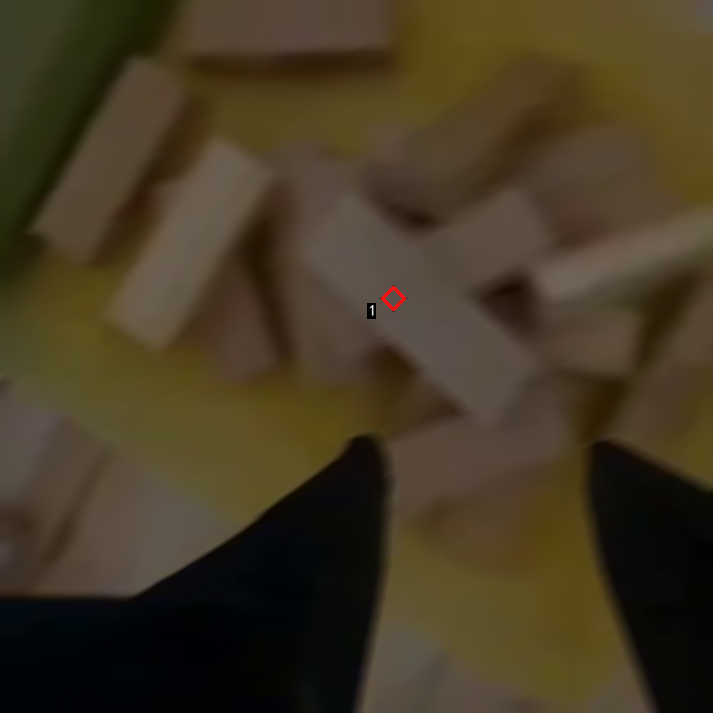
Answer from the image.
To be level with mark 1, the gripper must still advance 84 mm.
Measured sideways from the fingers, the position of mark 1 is 23 mm to the left.
